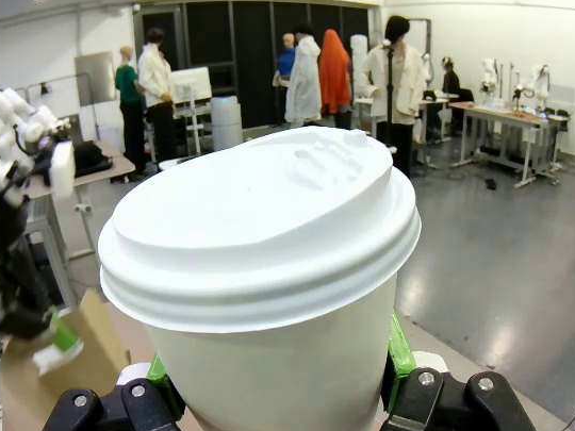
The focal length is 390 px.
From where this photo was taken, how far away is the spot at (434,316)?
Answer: 207.8cm from the camera.
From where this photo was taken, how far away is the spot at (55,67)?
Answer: 515.9cm from the camera.
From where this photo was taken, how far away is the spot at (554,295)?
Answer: 210.0cm from the camera.
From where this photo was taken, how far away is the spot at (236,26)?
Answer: 640.7cm from the camera.
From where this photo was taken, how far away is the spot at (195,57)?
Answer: 626.4cm from the camera.
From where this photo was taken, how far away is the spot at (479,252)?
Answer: 268.0cm from the camera.
